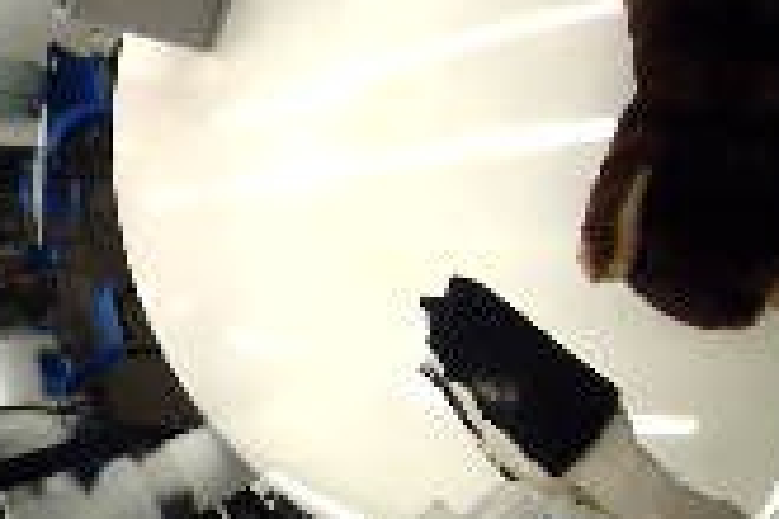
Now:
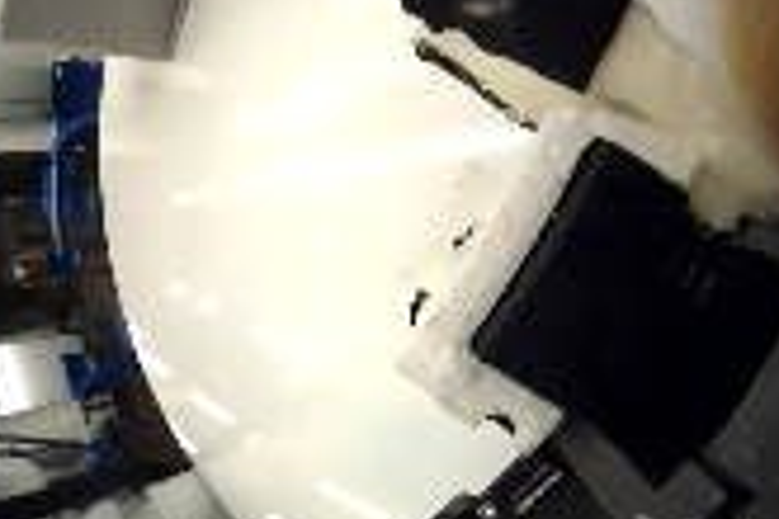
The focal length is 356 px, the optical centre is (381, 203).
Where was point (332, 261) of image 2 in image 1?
[371, 194]
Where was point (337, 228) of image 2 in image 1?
[376, 170]
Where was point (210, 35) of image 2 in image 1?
[248, 34]
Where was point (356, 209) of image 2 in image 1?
[391, 155]
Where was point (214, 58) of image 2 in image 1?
[252, 57]
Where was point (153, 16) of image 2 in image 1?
[199, 14]
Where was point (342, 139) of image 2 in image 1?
[381, 109]
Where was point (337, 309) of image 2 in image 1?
[374, 228]
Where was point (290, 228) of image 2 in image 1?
[336, 175]
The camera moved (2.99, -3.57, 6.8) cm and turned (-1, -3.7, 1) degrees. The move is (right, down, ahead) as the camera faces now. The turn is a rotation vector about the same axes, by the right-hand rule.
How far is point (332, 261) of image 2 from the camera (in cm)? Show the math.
In image 1: (371, 194)
Lens distortion: small
With the camera's turn undone = (371, 194) rotated by (1, 3.7, -1) degrees = (394, 188)
Parallax in y = 188 − 261 = -73 px
Pixels from centre = 188 − 203 = -15 px
Depth = (focal length × move down − pixels from centre × move ahead) / parallax = (356 × (-3.57) − (-15) × 6.8) / (-73) = (-1270.92 − (-102)) / (-73) = -1168.92 / (-73) = 16.0 cm
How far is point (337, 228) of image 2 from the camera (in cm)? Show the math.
In image 1: (376, 170)
Lens distortion: small
With the camera's turn undone = (376, 170) rotated by (1, 3.7, -1) degrees = (398, 164)
Parallax in y = 164 − 228 = -64 px
Pixels from centre = 164 − 203 = -39 px
Depth = (focal length × move down − pixels from centre × move ahead) / parallax = (356 × (-3.57) − (-39) × 6.8) / (-64) = (-1270.92 − (-265.2)) / (-64) = -1005.72 / (-64) = 15.7 cm
